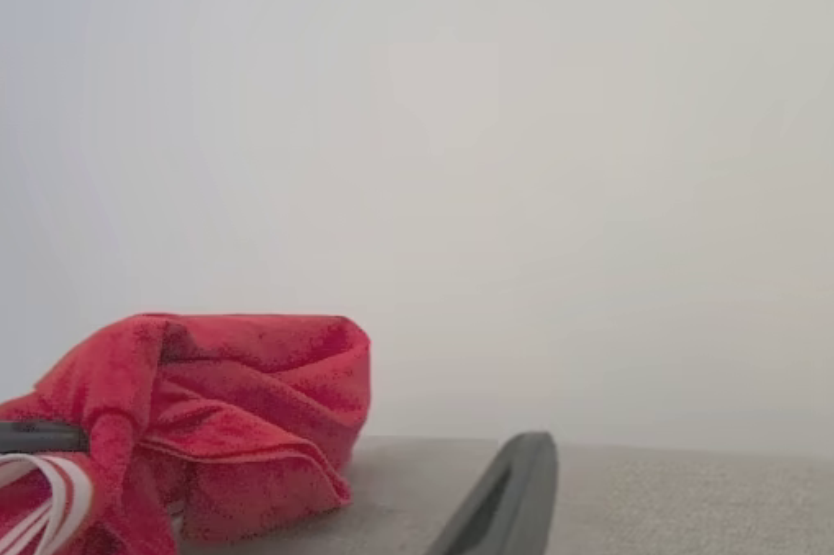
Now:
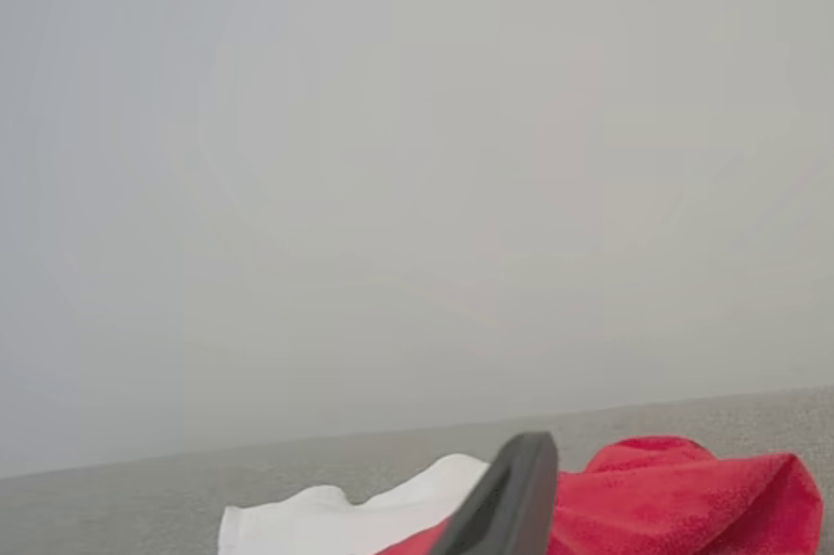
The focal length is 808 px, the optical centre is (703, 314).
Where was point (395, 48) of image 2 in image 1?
[695, 3]
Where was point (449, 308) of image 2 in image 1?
[708, 298]
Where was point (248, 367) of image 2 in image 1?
[492, 331]
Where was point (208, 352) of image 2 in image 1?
[457, 311]
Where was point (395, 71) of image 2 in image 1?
[691, 29]
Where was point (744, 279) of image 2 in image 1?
out of view
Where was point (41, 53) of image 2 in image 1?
out of view
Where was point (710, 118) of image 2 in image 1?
out of view
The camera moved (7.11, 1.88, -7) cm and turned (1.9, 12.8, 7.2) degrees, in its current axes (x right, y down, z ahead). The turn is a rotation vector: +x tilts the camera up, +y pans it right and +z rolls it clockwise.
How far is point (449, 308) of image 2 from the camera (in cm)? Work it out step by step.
In image 1: (708, 298)
Lens distortion: small
With the camera's turn undone = (708, 298) rotated by (-1.9, -12.8, -7.2) degrees = (525, 336)
Disparity in x = 525 − 449 = 76 px
Pixels from centre = 525 − 703 = -178 px
Depth = (focal length × move right − pixels from centre × move ahead) / disparity = (808 × 7.11 − (-178) × (-7)) / 76 = (5744.88 − 1246) / 76 = 4498.88 / 76 = 59.2 cm
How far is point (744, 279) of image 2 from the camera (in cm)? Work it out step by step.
In image 1: out of view, so can't triangulate
Estimated depth ≈ 56.6 cm
